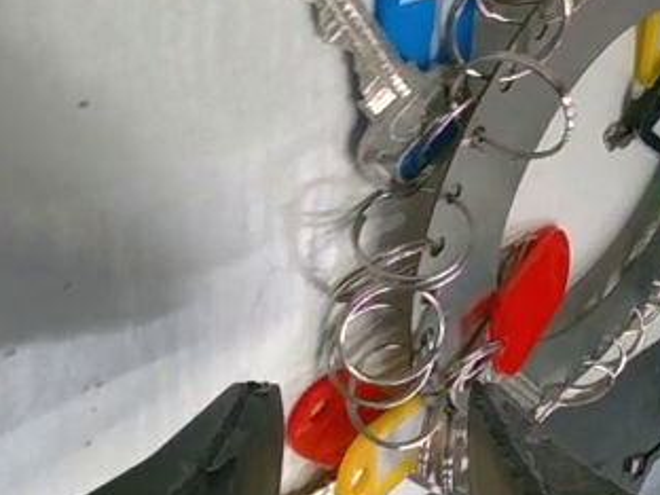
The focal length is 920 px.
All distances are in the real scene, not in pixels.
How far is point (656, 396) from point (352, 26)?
278 mm

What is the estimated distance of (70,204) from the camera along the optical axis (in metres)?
0.130

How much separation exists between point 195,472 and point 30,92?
5.3cm

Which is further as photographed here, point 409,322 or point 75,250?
point 409,322

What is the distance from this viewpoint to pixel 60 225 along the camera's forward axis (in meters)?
0.131

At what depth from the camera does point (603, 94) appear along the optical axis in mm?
218

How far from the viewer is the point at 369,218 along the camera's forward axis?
0.587 feet

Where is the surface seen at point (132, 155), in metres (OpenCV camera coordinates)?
(-0.028, -0.013, 0.134)

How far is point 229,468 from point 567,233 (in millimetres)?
158

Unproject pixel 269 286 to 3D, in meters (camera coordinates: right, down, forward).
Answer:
(-0.011, 0.007, 0.168)

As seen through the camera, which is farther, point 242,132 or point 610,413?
point 610,413

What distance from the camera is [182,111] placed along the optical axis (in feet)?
0.447

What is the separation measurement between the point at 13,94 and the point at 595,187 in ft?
0.537

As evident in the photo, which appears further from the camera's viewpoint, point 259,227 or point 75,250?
point 259,227

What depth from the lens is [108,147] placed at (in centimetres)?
13.0

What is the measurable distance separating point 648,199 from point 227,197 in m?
0.159

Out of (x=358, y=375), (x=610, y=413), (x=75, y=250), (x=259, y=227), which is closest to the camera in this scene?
(x=75, y=250)

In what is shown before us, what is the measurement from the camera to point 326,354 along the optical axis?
7.52 inches

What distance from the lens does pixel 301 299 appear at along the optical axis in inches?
6.93

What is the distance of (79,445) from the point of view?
0.153m

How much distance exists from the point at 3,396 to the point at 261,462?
0.042 meters

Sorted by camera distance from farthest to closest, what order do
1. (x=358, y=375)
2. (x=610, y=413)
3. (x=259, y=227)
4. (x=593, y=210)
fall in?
(x=610, y=413) > (x=593, y=210) > (x=358, y=375) > (x=259, y=227)

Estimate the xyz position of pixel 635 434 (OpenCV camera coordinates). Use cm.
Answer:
(12.9, 7.9, 37.7)
